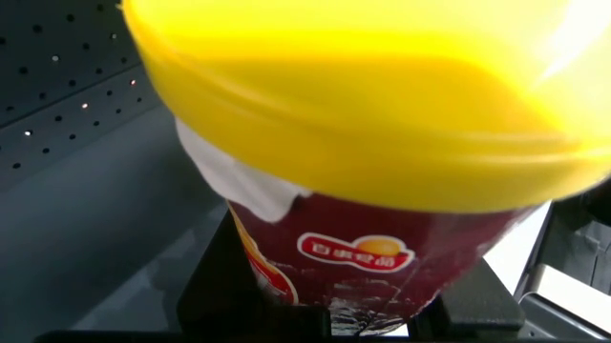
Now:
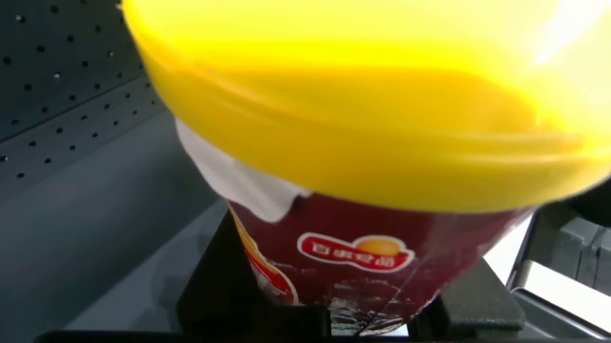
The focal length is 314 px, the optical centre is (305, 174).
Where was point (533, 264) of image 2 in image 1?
[546, 268]
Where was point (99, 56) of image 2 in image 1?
[101, 39]
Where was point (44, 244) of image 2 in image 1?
[43, 240]
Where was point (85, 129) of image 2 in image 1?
[86, 117]
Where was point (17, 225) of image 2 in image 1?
[14, 219]
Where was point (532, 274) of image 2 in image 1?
[545, 279]
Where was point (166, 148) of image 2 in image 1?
[171, 139]
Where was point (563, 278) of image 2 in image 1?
[578, 284]
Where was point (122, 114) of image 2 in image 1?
[125, 102]
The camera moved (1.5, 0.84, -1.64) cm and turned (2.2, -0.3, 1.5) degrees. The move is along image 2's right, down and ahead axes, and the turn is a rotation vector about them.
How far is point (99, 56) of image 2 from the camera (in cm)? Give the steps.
Same point in image 1: (101, 39)
Lens distortion: small
With the camera's turn undone = (101, 39) rotated by (-2.2, 0.3, -1.5) degrees = (103, 59)
Shift in x = 103 - 99 = 4 px, too small to triangulate
Estimated depth ≈ 29.9 cm
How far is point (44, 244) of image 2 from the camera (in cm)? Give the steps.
Same point in image 1: (43, 240)
Lens distortion: small
With the camera's turn undone = (43, 240) rotated by (-2.2, 0.3, -1.5) degrees = (45, 259)
Shift in y = 259 - 244 = 15 px
Pixels from centre = 259 - 174 = 85 px
Depth = (focal length × move down - pixels from centre × move ahead) / shift = (314 × 0.84 - 85 × (-1.64)) / 15 = (263.76 - (-139.4)) / 15 = 403.16 / 15 = 26.9 cm
